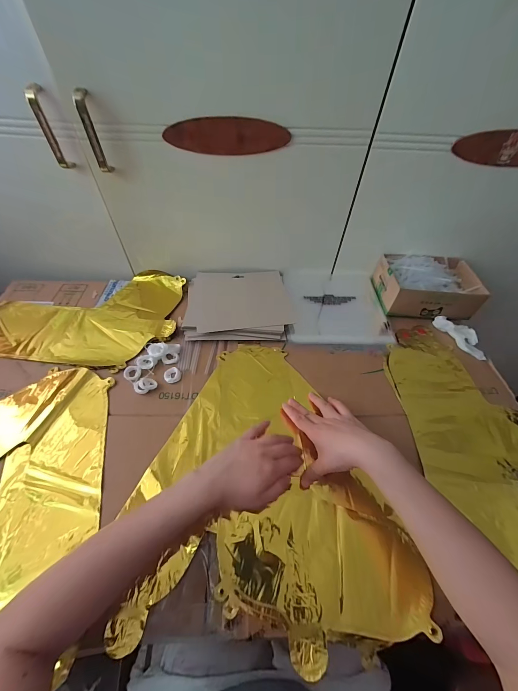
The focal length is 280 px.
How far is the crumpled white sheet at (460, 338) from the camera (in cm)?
55.1
